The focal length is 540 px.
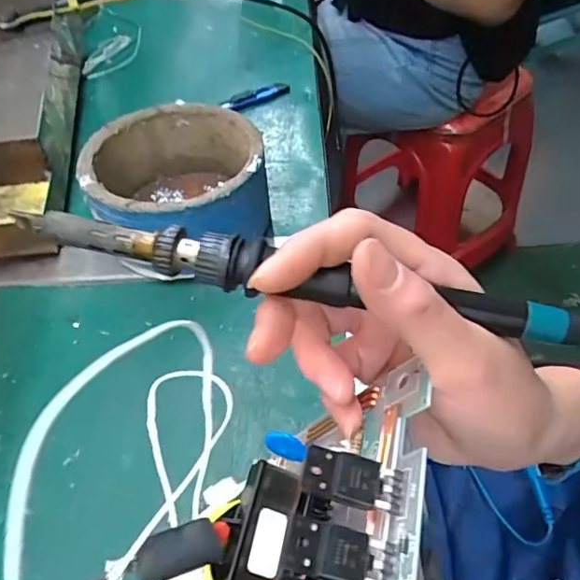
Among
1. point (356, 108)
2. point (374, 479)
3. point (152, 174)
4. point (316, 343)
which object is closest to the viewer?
point (374, 479)

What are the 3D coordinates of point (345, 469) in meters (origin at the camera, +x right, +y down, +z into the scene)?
(0.018, 0.057, 0.172)

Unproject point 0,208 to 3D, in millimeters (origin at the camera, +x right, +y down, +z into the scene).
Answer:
(-203, -57, 391)

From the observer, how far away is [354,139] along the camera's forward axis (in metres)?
1.051

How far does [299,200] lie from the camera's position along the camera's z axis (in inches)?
16.66

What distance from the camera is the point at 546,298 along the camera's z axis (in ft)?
4.469

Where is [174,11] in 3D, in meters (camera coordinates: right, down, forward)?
(-0.127, -0.308, 0.603)

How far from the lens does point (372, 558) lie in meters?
0.158

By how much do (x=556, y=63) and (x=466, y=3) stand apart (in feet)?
5.211

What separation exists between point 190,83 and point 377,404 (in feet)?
1.910

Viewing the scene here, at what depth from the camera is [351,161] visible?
3.672 feet

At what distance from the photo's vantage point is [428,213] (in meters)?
1.326

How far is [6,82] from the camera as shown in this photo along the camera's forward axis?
0.534 metres

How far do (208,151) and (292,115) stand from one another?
0.345 feet

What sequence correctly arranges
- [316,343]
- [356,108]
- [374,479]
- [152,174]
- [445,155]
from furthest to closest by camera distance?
1. [445,155]
2. [356,108]
3. [152,174]
4. [316,343]
5. [374,479]

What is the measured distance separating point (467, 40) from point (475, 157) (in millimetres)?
262

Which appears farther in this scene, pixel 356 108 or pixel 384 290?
pixel 356 108

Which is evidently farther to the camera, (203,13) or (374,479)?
(203,13)

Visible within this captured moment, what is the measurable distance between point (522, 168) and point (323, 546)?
1.241 meters

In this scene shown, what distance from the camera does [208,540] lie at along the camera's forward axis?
0.169 meters

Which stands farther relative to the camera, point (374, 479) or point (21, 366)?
point (21, 366)

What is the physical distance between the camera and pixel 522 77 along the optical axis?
1010 mm

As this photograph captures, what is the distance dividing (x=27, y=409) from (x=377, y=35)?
2.692ft
